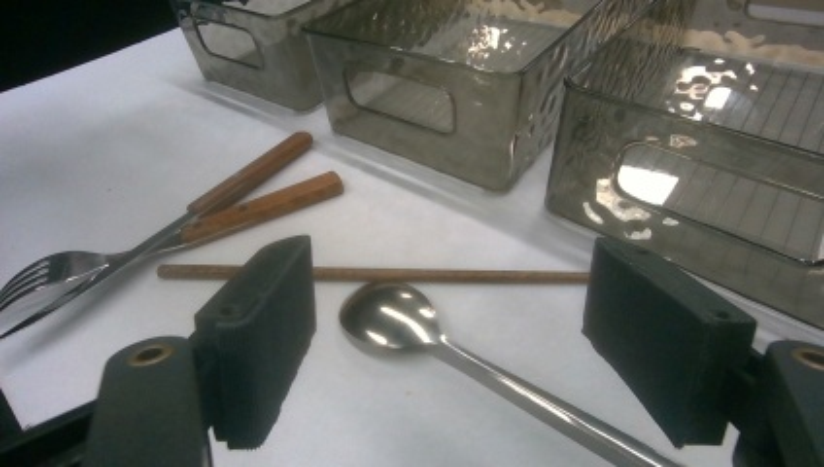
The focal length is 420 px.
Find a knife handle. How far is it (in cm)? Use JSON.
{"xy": [228, 193], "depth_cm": 26.6}
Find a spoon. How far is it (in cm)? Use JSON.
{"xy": [387, 312], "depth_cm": 20.5}
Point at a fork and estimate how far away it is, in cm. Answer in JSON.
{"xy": [70, 271], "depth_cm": 22.4}
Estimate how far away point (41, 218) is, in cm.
28.1
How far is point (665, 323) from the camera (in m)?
0.075
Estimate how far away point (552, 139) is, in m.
0.283
